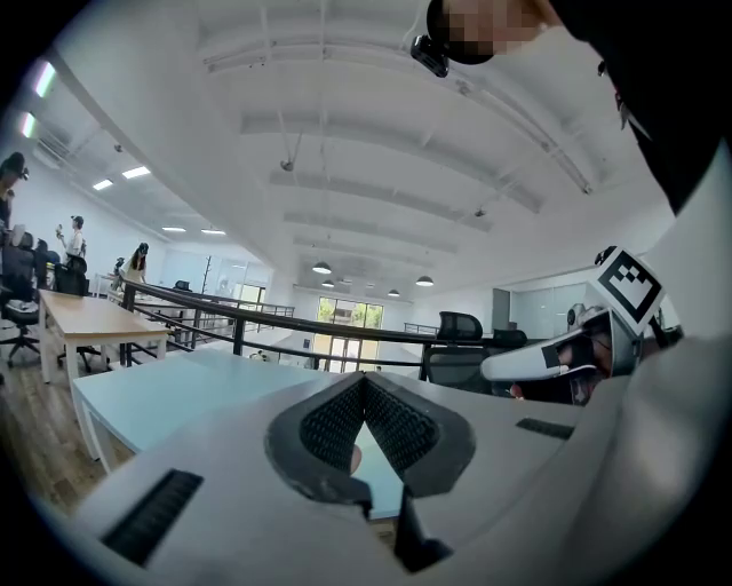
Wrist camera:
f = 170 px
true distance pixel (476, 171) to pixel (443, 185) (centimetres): 80
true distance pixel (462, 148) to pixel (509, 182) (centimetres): 116
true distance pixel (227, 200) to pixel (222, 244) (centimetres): 331
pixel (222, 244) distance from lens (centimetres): 463
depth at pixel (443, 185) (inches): 119
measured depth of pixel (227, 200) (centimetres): 226
